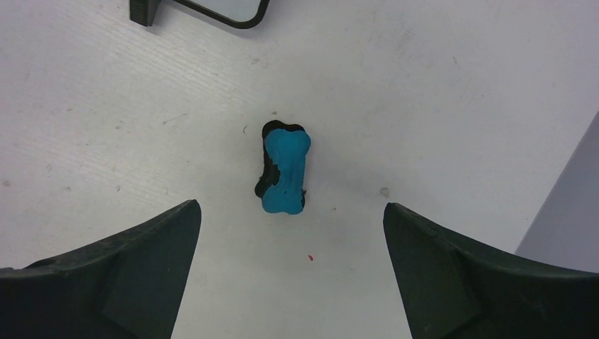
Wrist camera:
the point at (270, 94) range from camera	26.3 centimeters.
the point at (46, 133) depth (from camera)	23.9 centimeters.
the point at (258, 74) distance from the point at (165, 189)	12.6 centimeters.
closest to lens, the point at (381, 226) or the point at (75, 207)	The point at (75, 207).
sensor-to-point at (258, 74) distance	25.8 centimeters.
distance camera to the point at (57, 251)	25.7 centimeters.
sensor-to-point at (165, 189) distance	26.3 centimeters.
